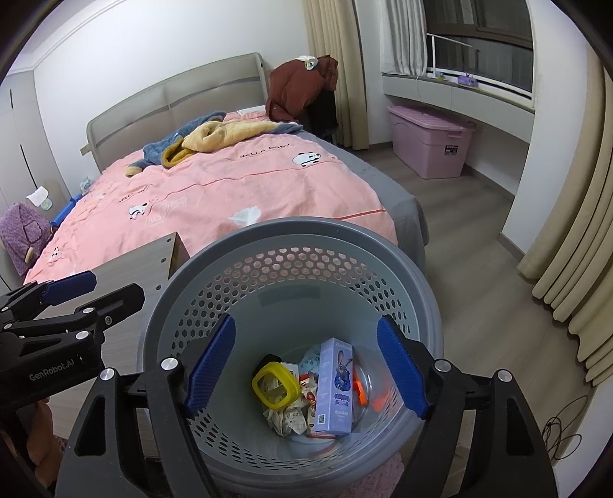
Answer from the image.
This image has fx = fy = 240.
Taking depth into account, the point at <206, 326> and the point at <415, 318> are 23.2 cm apart.
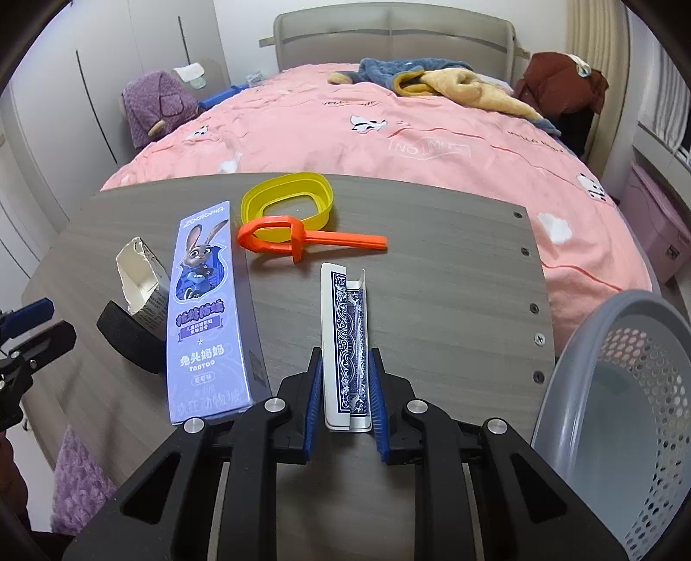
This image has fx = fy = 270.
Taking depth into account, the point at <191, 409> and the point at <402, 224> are 17.5 cm apart.
